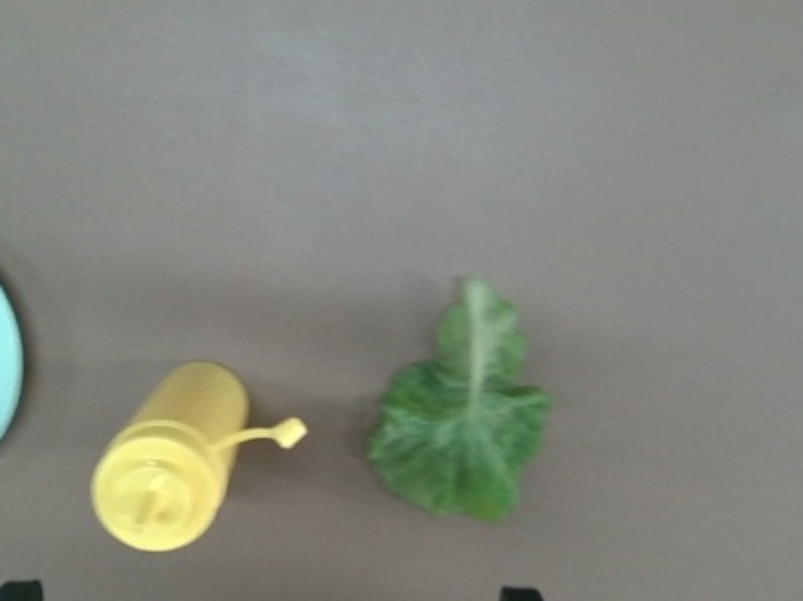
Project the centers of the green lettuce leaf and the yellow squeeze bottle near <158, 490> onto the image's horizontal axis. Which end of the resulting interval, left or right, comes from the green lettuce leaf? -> right
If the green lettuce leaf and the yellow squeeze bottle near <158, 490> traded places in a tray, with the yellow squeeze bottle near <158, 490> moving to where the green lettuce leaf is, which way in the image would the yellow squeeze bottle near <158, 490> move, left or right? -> right
